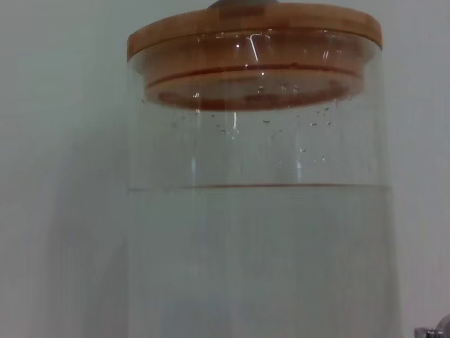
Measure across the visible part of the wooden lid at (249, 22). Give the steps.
Physical span ≈ 12.5 cm
Opposite edges: (139, 28), (373, 17)
Apparent span = √((373 − 139)² + (28 − 17)²) = 234 px
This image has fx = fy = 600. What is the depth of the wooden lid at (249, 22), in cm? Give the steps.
Depth = focal length × physical span ÷ apparent span = 600 × 12.5 ÷ 234 = 32.1 cm
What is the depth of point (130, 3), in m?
0.48
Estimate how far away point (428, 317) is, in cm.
53.1
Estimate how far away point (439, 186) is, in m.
0.56
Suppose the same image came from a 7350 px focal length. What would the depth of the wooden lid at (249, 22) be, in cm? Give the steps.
Depth = focal length × physical span ÷ apparent span = 7350 × 12.5 ÷ 234 = 392.6 cm
